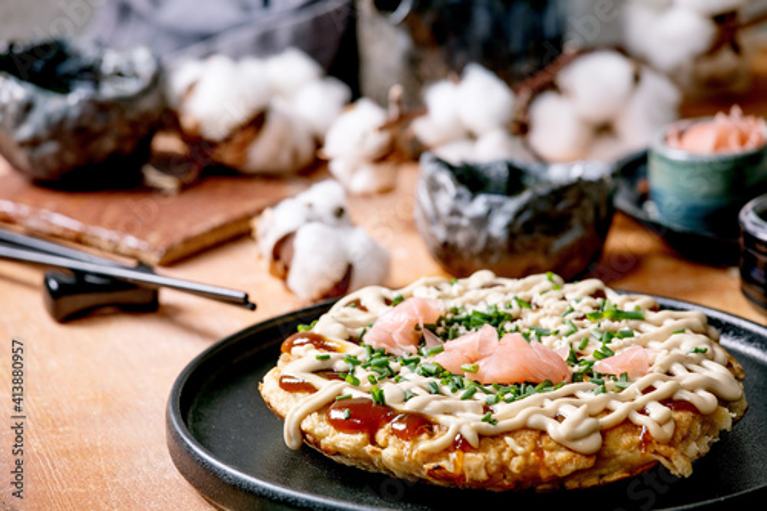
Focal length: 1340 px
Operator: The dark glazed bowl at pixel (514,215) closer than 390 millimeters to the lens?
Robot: no
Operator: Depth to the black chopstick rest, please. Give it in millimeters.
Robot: about 678 millimeters
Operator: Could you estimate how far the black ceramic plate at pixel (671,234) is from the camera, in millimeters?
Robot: about 711 millimeters
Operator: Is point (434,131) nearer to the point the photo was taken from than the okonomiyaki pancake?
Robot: no
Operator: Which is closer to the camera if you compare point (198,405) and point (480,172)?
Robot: point (198,405)
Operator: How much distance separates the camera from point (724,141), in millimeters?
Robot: about 722 millimeters
